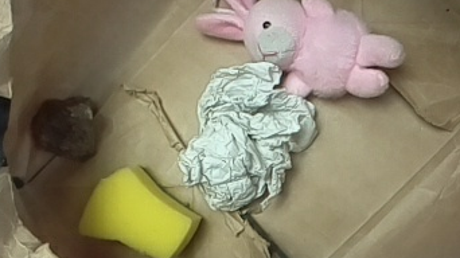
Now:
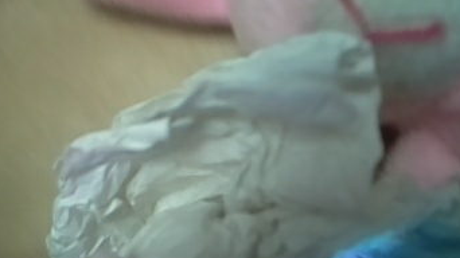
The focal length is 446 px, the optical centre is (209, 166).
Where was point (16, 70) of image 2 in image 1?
[178, 51]
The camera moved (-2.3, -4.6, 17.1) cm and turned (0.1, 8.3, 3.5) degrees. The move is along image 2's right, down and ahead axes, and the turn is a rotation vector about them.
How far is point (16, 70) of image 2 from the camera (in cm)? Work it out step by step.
Same point in image 1: (178, 51)
Lens distortion: small
Corrected for the turn = (178, 51) rotated by (-0.1, -8.3, -3.5) degrees = (105, 53)
Disparity in x = 105 - 16 = 89 px
Pixels from centre = 105 - 209 = -104 px
Depth = (focal length × move right - pixels from centre × move ahead) / disparity = (446 × (-2.3) - (-104) × 17.1) / 89 = (-1025.8 - (-1778.4)) / 89 = 752.6 / 89 = 8.5 cm
